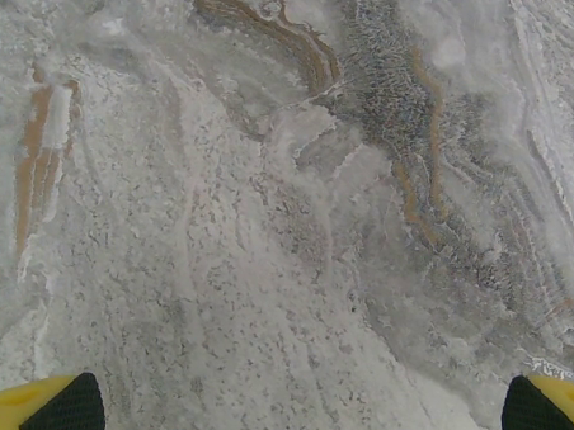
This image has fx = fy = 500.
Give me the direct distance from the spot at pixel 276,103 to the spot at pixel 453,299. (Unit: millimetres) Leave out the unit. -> 84
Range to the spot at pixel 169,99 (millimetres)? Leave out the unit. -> 154
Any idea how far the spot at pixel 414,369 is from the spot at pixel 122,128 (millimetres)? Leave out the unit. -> 113
